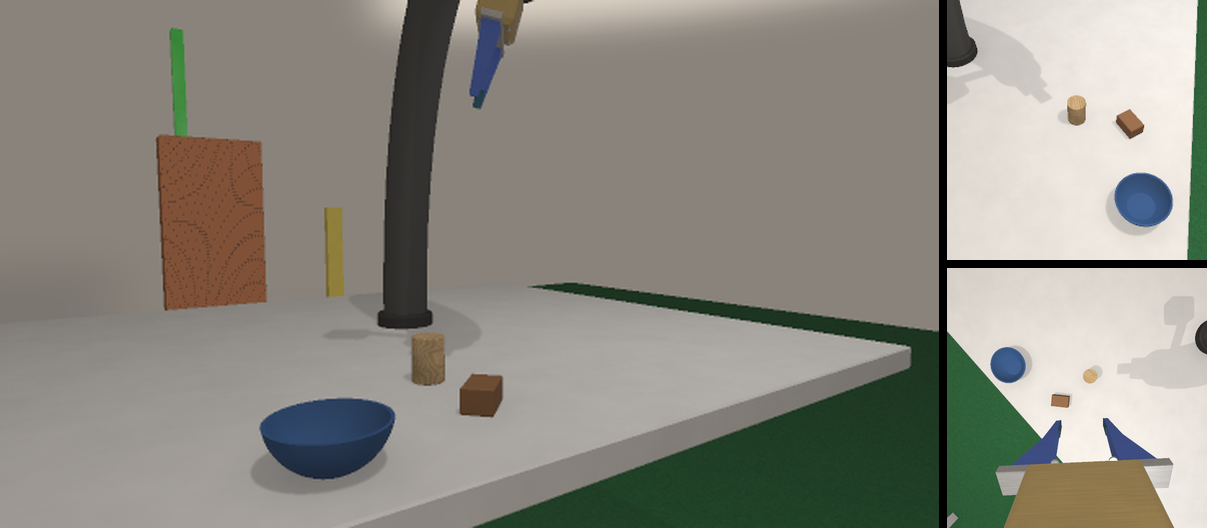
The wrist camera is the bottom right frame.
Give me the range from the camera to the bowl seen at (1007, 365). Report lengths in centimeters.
44.9 cm
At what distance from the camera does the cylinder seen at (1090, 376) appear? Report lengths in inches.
15.4 in
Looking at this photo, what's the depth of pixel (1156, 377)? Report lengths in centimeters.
42.8 cm
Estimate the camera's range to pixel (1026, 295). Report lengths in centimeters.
42.9 cm
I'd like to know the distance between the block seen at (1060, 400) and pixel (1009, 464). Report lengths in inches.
37.9 in
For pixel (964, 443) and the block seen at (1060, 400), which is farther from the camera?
Pixel (964, 443)
